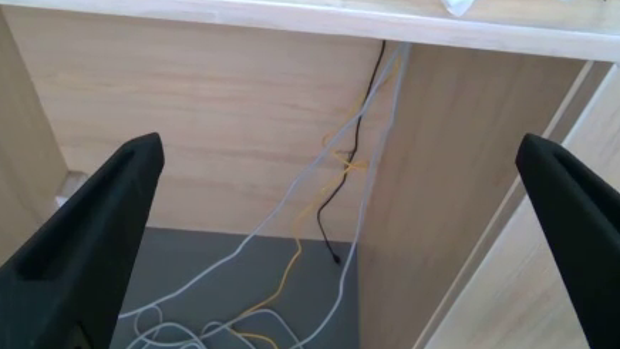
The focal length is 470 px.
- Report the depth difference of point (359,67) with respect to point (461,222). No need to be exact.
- 337 millimeters
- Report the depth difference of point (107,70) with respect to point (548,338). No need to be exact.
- 325 millimeters
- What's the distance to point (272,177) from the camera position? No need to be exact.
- 1138 millimeters
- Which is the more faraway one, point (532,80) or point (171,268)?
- point (171,268)
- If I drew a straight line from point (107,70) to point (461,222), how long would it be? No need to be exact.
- 739 millimeters
